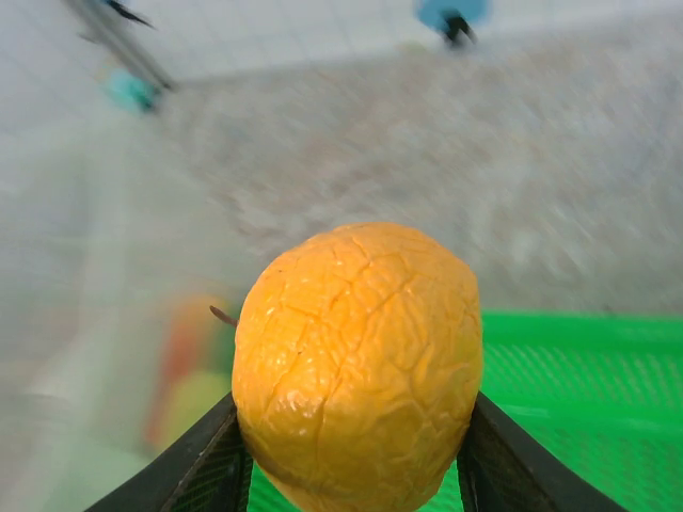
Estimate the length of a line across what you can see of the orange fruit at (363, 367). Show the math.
Actual size ≈ 5.1 cm
Opposite edges: (234, 367), (481, 367)
Size in pixels = 481 - 234 = 247 px
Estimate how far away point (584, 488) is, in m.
0.055
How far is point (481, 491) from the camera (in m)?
0.081
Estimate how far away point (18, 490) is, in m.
0.450
